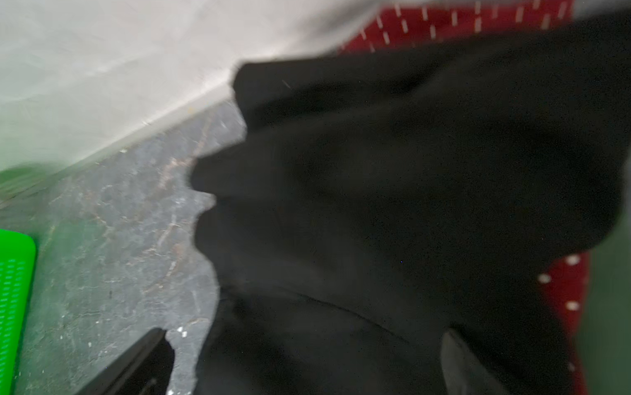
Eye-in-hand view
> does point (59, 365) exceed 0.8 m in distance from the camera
no
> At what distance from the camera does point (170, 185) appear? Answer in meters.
0.306 m
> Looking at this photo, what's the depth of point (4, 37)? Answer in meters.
0.217 m
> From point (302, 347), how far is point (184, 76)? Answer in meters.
0.278 m
